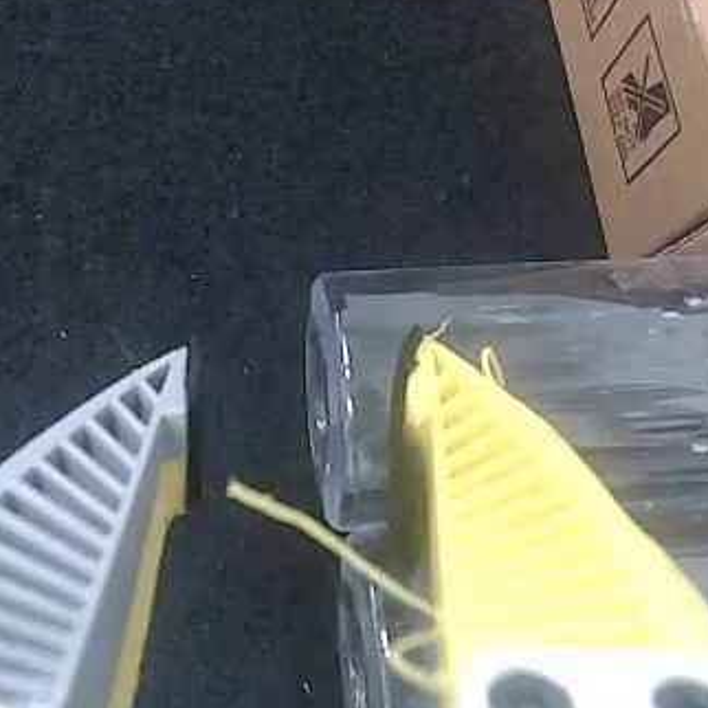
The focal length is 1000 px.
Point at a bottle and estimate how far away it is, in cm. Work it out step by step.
Pixel: (700, 374)
Endpoints: (630, 261), (643, 498)
Span in pixels = √((643 − 630)² + (498 − 261)²) = 237 px
Actual span ≈ 3.9 cm
Depth = focal length × actual span / span in pixels = 1000 × 3.9 / 237 = 16.5 cm
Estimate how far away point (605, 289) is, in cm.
16.4
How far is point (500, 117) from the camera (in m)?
0.22
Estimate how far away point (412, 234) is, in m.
0.21
